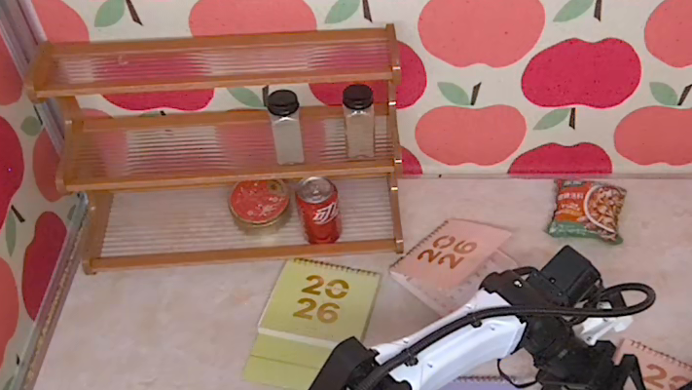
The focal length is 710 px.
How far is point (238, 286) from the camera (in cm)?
108.2
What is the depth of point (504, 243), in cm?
105.4
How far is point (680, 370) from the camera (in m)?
0.98
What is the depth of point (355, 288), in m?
1.08
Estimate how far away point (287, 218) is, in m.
1.14
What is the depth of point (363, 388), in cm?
59.3
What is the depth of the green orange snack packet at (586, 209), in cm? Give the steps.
Edge pixels: (550, 204), (622, 214)
Real span ≈ 11.4 cm
Apparent span = √((622 − 550)² + (214 − 204)²) = 73 px
Distance = focal length × real span / apparent span = 710 × 11.4 / 73 = 110.9 cm
